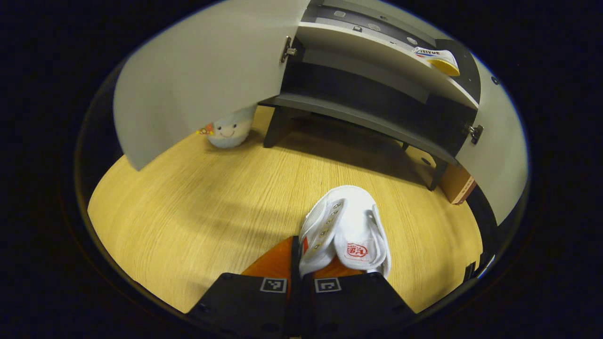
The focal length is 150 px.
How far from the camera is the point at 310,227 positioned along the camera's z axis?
0.459ft

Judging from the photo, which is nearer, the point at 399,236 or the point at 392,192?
the point at 399,236

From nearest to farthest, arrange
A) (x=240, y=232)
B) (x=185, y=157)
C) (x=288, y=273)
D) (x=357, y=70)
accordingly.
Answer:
1. (x=288, y=273)
2. (x=240, y=232)
3. (x=185, y=157)
4. (x=357, y=70)

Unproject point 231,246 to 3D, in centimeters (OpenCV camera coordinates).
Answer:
(-8.4, 10.4, 15.0)

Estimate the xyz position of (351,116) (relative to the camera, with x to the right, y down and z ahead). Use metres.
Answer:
(0.088, -0.107, 0.232)

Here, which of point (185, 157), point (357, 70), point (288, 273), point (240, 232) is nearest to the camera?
point (288, 273)

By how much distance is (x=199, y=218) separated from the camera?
168mm

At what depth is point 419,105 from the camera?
37.5 centimetres

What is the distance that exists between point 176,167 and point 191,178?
57mm

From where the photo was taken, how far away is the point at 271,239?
170 mm

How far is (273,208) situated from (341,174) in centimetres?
15.7

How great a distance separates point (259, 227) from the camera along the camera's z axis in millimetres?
180

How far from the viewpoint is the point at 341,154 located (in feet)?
1.156

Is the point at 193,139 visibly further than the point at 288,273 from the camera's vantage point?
Yes

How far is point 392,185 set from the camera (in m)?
0.296

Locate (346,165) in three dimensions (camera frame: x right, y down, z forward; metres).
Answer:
(0.103, -0.014, 0.322)

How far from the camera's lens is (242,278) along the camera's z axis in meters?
0.061

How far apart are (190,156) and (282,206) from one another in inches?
9.14

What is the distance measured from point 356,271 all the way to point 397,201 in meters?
0.244

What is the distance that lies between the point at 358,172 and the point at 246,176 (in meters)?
0.229

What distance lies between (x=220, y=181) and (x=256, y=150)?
11.4 centimetres

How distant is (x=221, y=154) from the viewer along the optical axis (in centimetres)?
28.0

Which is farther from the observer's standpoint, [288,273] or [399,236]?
[399,236]
